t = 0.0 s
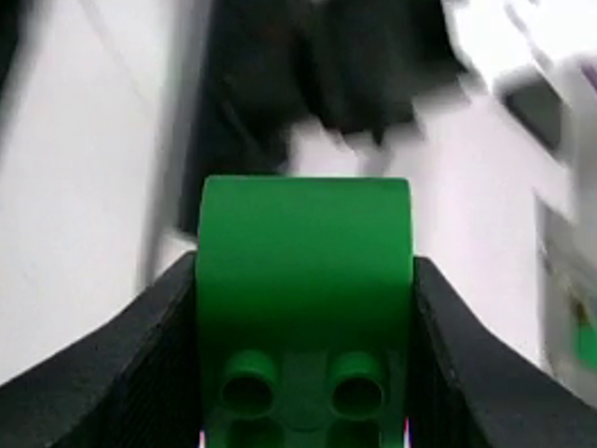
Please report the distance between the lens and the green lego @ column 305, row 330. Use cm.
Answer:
12.8 centimetres
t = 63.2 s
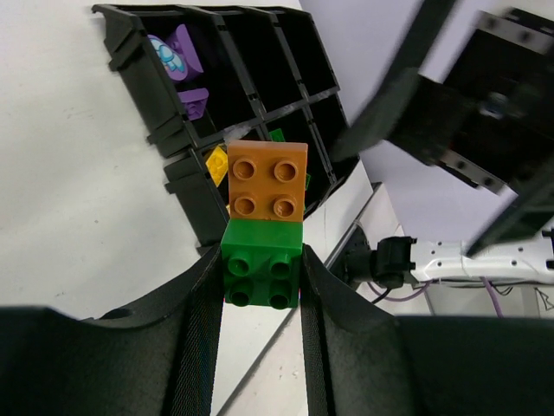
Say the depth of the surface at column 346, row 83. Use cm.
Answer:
78.1 centimetres
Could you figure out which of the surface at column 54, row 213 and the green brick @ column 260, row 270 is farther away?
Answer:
the surface at column 54, row 213
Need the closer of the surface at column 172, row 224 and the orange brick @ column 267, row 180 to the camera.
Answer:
the orange brick @ column 267, row 180
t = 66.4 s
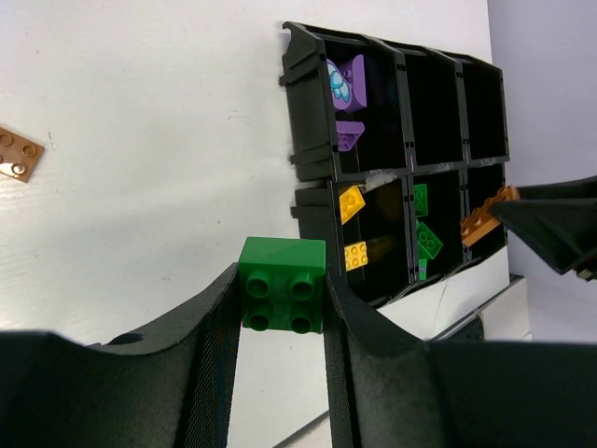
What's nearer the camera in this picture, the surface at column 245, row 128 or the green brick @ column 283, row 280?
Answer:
the green brick @ column 283, row 280
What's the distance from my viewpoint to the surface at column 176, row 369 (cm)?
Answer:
6.9 centimetres
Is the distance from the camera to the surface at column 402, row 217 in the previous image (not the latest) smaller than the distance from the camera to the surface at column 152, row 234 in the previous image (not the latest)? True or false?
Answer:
false
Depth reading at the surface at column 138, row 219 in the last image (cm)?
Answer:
33.5 centimetres
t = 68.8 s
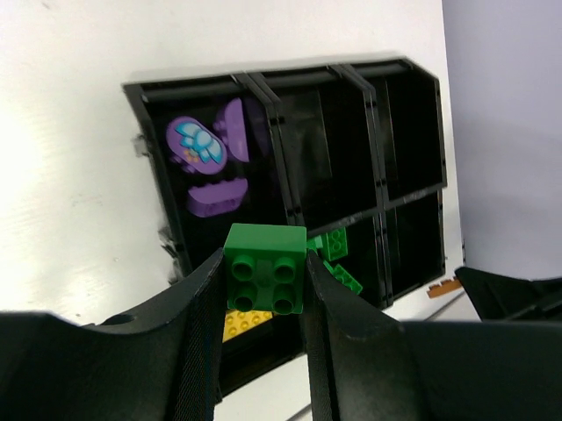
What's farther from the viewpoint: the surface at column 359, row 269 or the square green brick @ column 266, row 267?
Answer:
the surface at column 359, row 269
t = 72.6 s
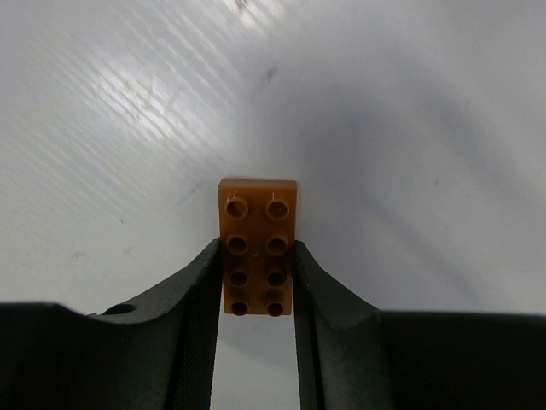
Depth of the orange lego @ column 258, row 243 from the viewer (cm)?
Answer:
14.0 centimetres
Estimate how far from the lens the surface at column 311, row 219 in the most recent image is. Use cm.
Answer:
14.7 centimetres
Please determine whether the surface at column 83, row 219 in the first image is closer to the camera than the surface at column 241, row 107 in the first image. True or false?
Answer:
true
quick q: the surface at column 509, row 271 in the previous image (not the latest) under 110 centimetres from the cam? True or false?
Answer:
true
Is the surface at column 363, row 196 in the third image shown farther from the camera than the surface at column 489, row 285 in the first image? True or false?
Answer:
false
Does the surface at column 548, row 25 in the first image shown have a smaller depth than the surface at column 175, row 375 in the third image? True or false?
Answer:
false
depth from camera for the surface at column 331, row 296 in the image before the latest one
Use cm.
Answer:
9.3 centimetres
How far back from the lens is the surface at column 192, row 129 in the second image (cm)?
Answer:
35.2 centimetres
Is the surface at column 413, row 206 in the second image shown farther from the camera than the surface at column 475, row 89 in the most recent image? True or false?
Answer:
true
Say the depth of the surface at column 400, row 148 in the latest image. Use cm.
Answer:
13.3 centimetres
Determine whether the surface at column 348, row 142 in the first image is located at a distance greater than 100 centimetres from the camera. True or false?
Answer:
false
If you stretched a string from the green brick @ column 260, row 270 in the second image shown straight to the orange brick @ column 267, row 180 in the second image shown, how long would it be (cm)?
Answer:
3.5 centimetres
